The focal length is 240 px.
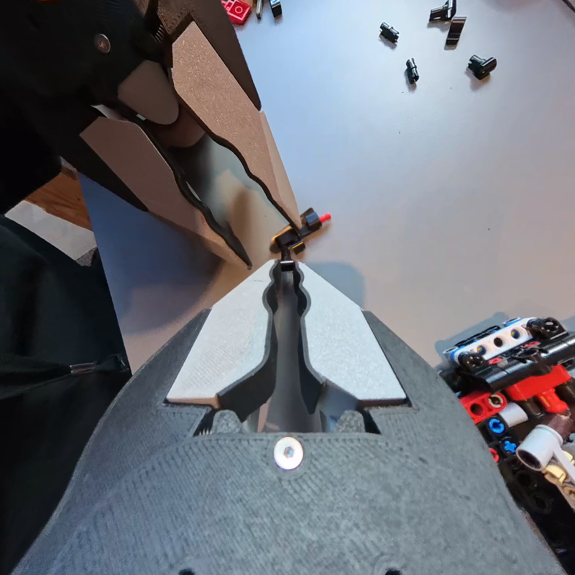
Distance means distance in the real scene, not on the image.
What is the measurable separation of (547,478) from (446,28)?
0.263 metres

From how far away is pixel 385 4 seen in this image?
0.185m

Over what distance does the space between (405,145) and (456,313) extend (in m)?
0.112

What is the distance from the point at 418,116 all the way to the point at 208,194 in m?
0.157

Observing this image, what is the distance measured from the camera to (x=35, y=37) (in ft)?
0.309

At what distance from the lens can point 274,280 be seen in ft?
0.375

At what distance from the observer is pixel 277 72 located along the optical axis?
0.647 feet

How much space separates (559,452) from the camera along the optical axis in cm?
8.4

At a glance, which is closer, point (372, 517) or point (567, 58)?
point (372, 517)

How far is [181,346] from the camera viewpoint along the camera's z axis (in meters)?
0.079

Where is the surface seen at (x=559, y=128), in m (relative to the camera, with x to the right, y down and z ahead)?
(0.156, -0.091, 0.139)

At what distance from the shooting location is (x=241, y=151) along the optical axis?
0.122 metres

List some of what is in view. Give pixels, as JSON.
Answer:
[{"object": "short black pin", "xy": [285, 255]}]

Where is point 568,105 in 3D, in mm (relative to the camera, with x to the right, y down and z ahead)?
(163, -106, 140)

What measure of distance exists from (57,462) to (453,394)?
0.244m

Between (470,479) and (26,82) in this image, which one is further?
(26,82)

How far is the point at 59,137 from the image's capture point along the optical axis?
110mm

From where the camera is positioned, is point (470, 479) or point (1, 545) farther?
point (1, 545)
